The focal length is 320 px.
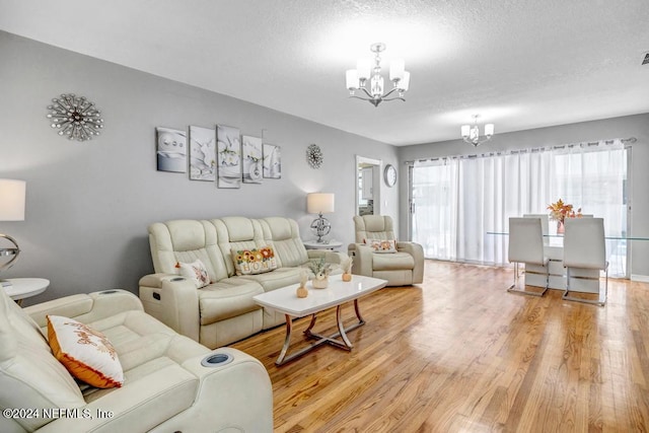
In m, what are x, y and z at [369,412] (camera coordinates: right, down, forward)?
(0.26, 1.12, 1.86)

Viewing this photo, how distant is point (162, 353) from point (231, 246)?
1905 millimetres

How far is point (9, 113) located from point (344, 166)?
4.28m

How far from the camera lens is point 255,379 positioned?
131 centimetres

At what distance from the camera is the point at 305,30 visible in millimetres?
2422

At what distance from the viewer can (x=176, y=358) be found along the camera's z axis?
1.60m

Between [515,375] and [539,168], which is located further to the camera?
[539,168]

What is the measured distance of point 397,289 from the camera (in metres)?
4.54

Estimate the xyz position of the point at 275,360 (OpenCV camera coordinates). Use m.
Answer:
(-0.38, 1.10, 2.48)

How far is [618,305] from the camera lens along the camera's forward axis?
374cm

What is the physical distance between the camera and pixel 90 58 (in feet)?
9.36

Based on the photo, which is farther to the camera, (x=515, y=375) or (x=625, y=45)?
(x=625, y=45)

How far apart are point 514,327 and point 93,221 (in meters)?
4.02

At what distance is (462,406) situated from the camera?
1.91m

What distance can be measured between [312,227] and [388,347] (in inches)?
106

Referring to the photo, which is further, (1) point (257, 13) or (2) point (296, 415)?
(1) point (257, 13)

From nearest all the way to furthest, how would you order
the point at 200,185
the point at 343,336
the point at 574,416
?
the point at 574,416 < the point at 343,336 < the point at 200,185

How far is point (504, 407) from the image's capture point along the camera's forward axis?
1898 mm

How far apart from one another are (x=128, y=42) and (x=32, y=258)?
188 cm

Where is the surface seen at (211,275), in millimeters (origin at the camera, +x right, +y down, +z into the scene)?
(-1124, 585, 3229)

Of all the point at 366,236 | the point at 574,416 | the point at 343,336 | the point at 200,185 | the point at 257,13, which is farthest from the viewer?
the point at 366,236

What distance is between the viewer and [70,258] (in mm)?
2764

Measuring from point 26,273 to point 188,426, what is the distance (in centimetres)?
238
